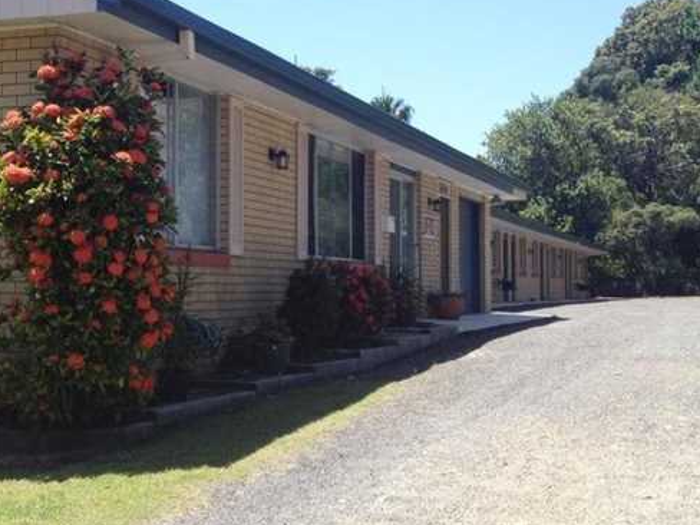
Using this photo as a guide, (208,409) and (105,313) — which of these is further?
(208,409)

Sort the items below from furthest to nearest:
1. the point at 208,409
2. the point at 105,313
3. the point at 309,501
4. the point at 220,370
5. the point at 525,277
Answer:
the point at 525,277, the point at 220,370, the point at 208,409, the point at 105,313, the point at 309,501

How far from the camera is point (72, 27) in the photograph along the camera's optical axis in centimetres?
910

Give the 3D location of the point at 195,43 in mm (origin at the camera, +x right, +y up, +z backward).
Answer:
(-1395, 1978, -9747)

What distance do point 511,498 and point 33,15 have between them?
5196 mm

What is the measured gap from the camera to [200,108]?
37.8 ft

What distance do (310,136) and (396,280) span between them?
258 centimetres

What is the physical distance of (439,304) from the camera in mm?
18962

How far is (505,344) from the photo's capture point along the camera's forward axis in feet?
46.4

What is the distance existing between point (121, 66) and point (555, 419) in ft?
15.7

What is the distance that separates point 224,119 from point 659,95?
55580 mm

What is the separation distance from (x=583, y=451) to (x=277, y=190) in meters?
6.28

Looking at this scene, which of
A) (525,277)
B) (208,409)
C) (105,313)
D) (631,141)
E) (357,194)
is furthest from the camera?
(631,141)

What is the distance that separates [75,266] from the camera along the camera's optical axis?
7865 millimetres

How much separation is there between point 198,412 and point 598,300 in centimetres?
3231

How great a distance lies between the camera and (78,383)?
8.06 m

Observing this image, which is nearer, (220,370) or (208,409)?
(208,409)

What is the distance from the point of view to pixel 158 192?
825 cm

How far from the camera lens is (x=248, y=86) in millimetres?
11541

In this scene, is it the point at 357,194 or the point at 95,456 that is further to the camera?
the point at 357,194

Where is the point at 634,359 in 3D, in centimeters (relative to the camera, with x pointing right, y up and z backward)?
(326, -111, -1256)

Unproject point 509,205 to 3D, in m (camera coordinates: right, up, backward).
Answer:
(7.89, 2.80, -53.85)

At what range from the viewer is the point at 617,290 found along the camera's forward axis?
52801mm
